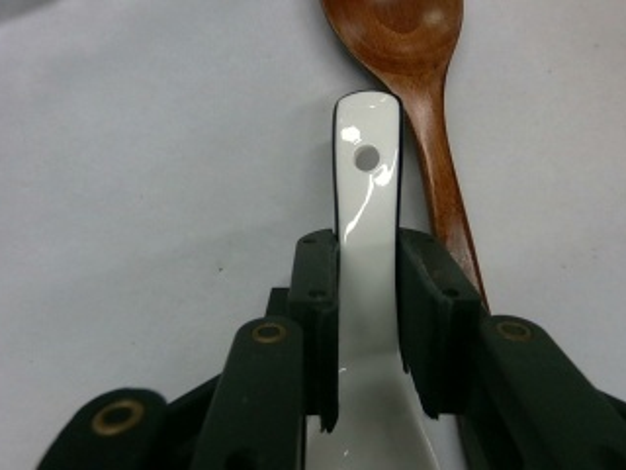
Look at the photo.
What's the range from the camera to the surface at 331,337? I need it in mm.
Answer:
72 mm.
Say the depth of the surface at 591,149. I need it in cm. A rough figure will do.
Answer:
13 cm.
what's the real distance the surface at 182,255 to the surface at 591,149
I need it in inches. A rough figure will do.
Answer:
5 in.
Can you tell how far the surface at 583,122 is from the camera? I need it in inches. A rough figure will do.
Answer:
5 in.
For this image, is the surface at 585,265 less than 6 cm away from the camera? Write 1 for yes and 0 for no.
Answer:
0
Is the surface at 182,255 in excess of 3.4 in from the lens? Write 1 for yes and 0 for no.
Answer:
1
